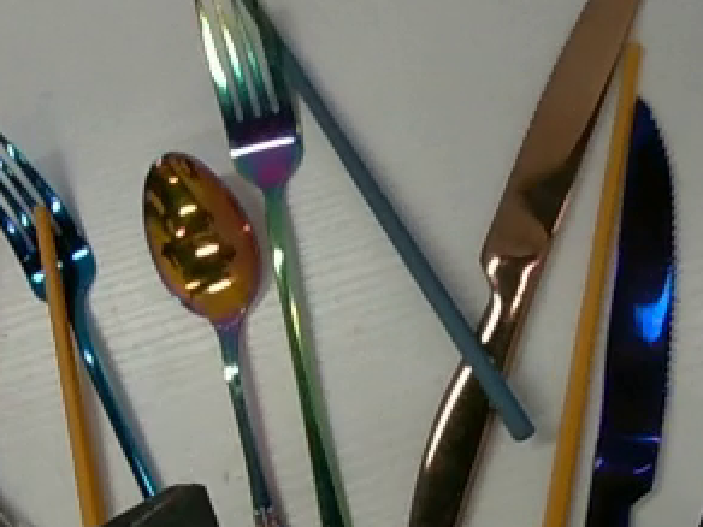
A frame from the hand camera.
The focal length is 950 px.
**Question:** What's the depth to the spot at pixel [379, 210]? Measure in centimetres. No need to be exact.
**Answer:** That's 30 centimeters.

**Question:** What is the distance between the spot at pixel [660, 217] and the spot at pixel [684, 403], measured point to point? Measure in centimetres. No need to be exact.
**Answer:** approx 6 centimeters

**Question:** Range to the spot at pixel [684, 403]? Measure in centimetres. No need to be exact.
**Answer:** Maybe 27 centimeters.

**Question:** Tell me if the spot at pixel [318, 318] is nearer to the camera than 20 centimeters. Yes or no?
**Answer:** No

